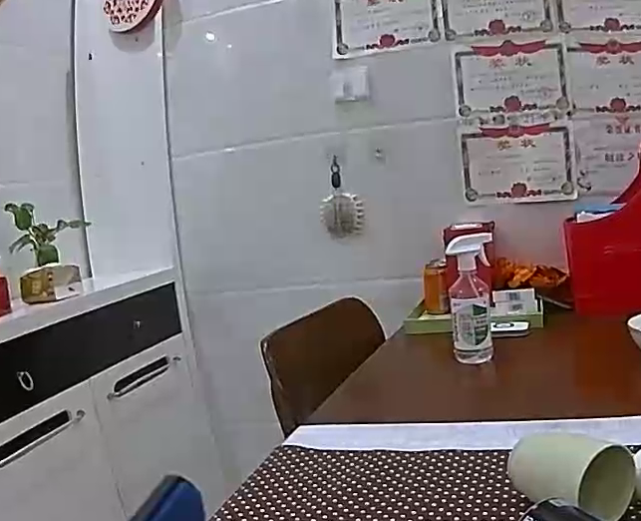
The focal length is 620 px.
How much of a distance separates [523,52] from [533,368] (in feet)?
2.780

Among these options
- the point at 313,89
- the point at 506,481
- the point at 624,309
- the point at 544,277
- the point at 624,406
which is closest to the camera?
the point at 506,481

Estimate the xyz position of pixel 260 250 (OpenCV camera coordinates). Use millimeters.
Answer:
(-168, -30, 1712)

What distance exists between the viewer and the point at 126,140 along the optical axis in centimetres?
180.2

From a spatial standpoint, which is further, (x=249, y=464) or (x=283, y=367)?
(x=249, y=464)

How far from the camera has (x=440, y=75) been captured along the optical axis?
1.477 meters

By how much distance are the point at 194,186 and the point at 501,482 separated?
138.0 centimetres

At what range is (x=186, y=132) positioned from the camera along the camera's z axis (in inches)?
68.98

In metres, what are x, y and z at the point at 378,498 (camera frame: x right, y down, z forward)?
(0.053, 0.242, 0.593)

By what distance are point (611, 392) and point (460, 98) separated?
0.916 meters

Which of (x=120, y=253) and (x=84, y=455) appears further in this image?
(x=120, y=253)

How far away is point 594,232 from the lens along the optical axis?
120.4cm

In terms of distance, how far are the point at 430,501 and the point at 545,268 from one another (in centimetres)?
91.2

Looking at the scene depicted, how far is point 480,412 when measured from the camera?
2.572 feet

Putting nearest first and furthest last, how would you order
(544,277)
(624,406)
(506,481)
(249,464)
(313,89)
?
(506,481), (624,406), (544,277), (313,89), (249,464)

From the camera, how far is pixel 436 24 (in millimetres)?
1462

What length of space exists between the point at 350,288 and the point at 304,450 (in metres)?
0.914

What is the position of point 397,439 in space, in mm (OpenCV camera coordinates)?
(91, 221, 734)

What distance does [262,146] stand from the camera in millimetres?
1670

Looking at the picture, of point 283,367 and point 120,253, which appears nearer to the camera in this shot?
point 283,367

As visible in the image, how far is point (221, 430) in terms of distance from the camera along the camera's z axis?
72.63 inches

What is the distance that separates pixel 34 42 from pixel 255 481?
1.604 metres

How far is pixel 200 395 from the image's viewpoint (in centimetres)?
183.5
